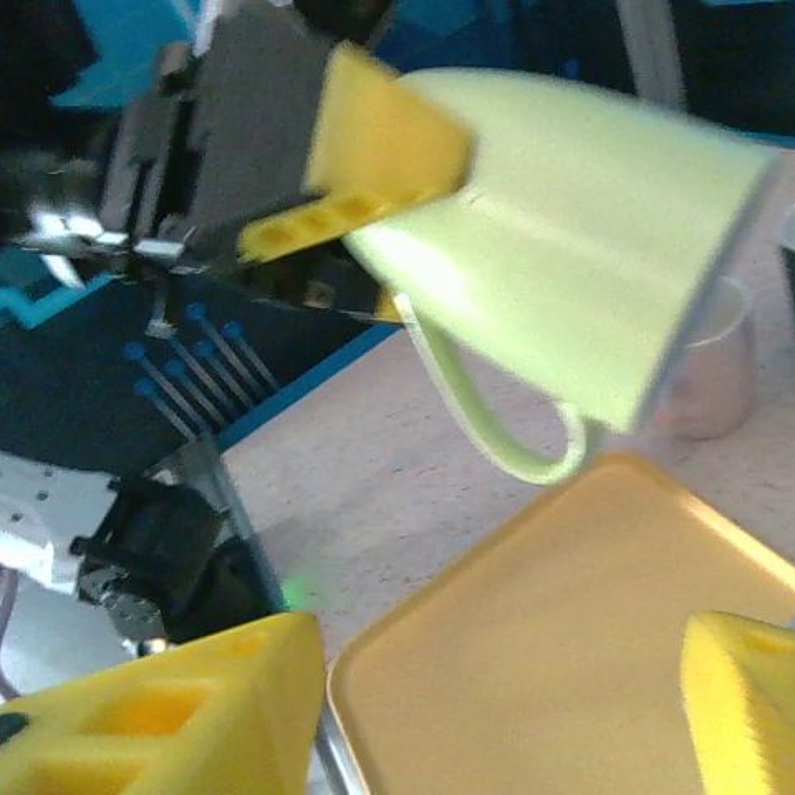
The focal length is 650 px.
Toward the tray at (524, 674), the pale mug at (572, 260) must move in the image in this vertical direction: down.
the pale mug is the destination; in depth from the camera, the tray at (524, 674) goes closer
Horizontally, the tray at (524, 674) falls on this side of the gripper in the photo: right
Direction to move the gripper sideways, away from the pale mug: left.
